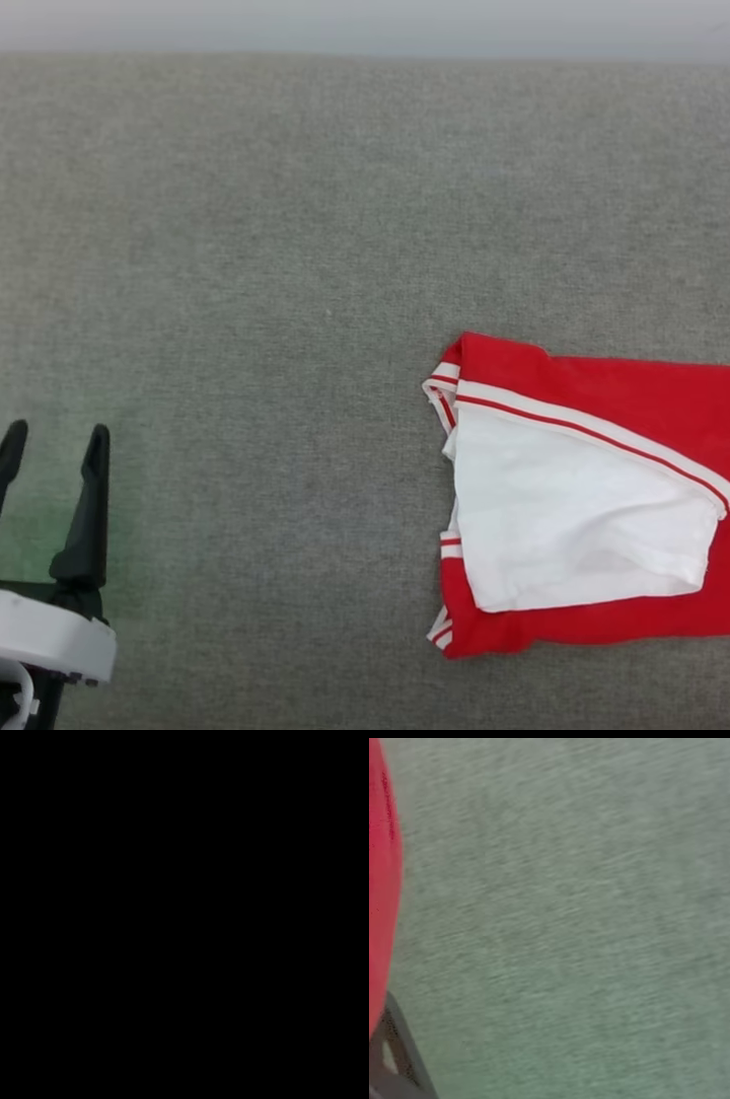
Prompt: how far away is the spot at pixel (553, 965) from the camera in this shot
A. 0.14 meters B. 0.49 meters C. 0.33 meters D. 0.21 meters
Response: A

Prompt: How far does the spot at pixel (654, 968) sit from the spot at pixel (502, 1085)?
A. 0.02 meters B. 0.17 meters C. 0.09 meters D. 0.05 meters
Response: D

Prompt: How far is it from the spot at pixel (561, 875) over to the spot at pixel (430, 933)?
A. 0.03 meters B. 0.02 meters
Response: A

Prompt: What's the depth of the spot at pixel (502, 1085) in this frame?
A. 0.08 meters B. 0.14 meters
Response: B

